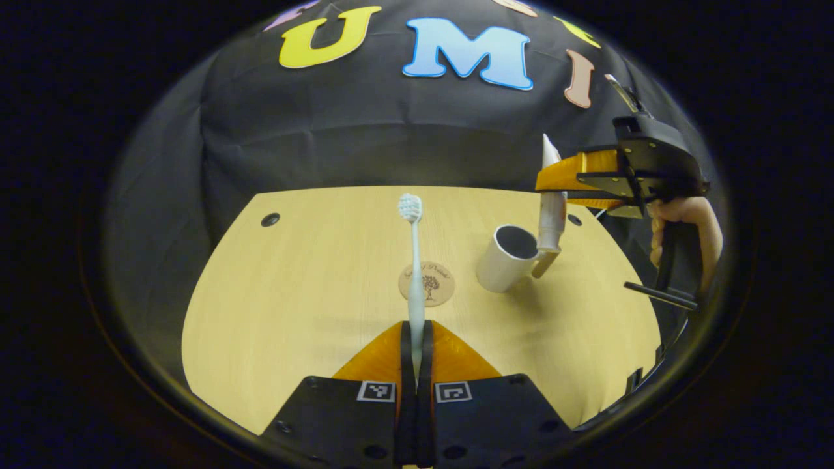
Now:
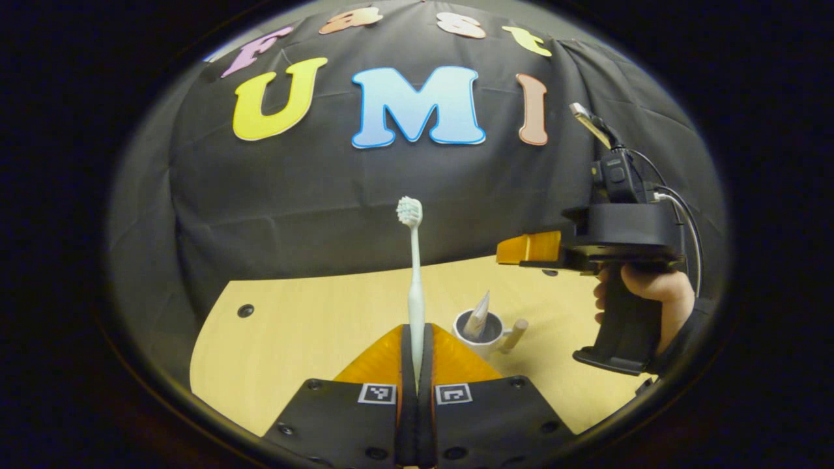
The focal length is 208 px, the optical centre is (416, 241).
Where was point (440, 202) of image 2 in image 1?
[482, 132]
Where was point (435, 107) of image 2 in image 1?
[487, 54]
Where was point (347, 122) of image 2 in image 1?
[399, 55]
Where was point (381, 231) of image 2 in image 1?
[421, 146]
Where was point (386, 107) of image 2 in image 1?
[439, 47]
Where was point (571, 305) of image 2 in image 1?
[589, 257]
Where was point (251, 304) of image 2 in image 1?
[277, 213]
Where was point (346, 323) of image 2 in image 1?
[377, 230]
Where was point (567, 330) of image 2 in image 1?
[584, 276]
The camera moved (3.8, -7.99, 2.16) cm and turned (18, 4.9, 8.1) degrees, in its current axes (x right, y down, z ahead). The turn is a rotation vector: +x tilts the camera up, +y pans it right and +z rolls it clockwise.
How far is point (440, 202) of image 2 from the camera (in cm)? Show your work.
In image 1: (482, 132)
Lens distortion: too large to triangulate
Estimated depth: about 68.7 cm
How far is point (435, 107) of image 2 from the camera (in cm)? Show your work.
In image 1: (487, 54)
Lens distortion: too large to triangulate
Estimated depth: about 52.9 cm
